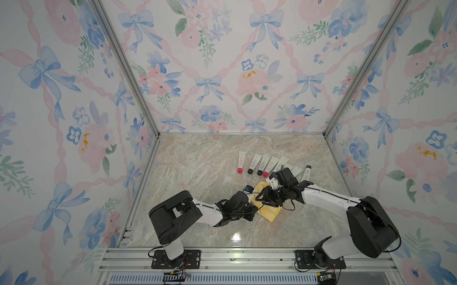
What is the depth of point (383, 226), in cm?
45.5
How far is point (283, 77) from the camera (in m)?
0.958
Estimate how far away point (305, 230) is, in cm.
83.8
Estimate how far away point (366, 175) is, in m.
0.908
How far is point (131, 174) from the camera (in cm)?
96.0
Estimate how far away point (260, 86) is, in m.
1.007
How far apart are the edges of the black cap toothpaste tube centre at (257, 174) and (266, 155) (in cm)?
14.7
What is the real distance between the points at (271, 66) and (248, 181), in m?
0.627
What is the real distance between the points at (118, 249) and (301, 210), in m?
0.892
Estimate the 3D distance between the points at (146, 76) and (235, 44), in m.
0.495
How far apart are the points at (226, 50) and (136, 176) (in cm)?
83.7
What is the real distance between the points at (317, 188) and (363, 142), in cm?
53.8
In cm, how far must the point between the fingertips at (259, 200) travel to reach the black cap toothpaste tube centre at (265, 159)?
30.1
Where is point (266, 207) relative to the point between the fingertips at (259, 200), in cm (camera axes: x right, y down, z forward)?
3.5, 3.4, 0.0
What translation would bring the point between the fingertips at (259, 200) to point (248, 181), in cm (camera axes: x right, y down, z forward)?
-4.0, -7.1, 13.2
